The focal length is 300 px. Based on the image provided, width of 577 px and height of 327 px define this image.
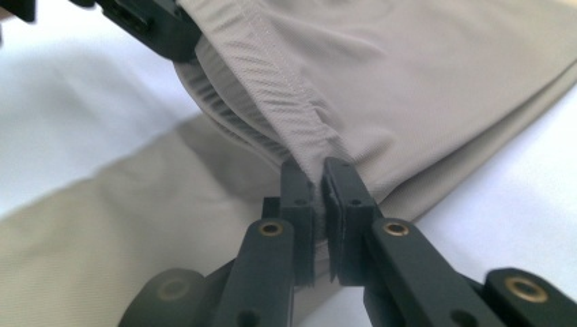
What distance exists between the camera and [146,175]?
164 millimetres

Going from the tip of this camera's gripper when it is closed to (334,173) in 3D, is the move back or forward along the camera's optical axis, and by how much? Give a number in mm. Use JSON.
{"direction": "back", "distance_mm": 20}

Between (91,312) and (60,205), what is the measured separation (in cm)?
7.0

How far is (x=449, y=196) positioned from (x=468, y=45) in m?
0.136

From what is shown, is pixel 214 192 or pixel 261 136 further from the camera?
pixel 214 192

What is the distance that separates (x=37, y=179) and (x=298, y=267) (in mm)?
174

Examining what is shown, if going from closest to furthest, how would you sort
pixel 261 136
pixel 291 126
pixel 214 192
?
pixel 291 126, pixel 261 136, pixel 214 192

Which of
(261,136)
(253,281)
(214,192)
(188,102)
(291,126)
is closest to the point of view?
(253,281)

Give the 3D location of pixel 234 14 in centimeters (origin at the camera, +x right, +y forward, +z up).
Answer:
(-2.0, 11.2, 5.6)

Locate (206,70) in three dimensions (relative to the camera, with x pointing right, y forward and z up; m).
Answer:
(-0.034, 0.123, 0.039)

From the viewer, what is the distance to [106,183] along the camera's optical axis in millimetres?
161

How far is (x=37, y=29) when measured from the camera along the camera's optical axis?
257mm

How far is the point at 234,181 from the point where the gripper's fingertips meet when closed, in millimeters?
55

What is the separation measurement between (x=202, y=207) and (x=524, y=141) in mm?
188

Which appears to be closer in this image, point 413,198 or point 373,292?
point 373,292

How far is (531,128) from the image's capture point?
17.8 centimetres

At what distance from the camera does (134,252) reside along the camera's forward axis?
12.6 cm

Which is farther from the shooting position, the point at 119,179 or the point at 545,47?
the point at 545,47

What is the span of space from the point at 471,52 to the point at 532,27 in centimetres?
6.5

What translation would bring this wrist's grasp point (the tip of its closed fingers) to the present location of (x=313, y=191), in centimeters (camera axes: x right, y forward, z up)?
(-0.1, -1.8, -0.2)

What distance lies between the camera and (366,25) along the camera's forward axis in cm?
23.2

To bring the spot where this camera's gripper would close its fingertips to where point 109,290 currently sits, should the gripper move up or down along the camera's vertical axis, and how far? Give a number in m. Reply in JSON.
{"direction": "down", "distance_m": 0.043}

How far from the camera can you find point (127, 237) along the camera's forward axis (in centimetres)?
13.2

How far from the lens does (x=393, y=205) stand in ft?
0.453

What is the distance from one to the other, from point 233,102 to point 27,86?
0.192 metres

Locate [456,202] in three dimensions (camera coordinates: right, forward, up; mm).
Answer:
(86, 151, -20)

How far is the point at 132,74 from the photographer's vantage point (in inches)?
8.69
